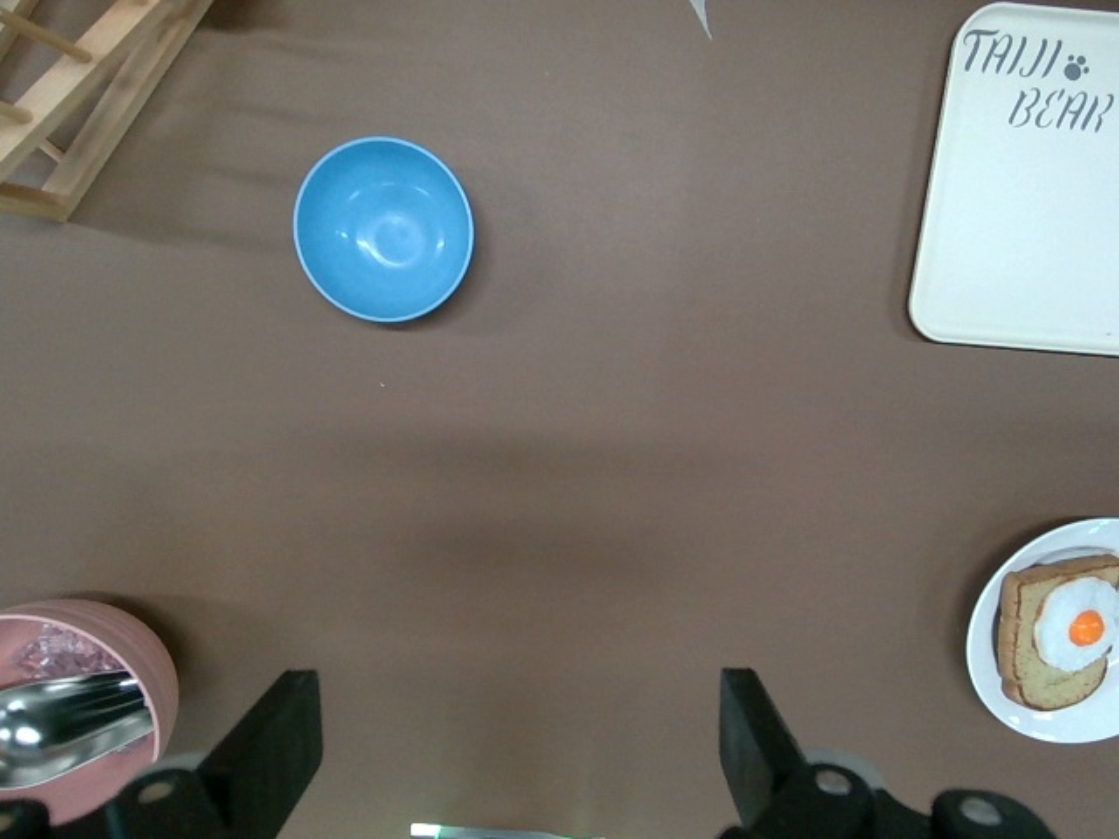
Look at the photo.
1. Which side edge of the image, left or right, would the blue bowl at (382,222) reach first if pushed sideways along the shortest route out?
left
2. Is the blue bowl at (382,222)'s pixel x-coordinate less than half the image width?
yes
3. If the camera pans right, will the pink bowl at (79,790) drift toward the middle of the frame?
no
4. Bucketing x into two bins where bin 0 is the left half, which does the part of the pink bowl at (79,790) fall in, column 0 or column 1?
column 0
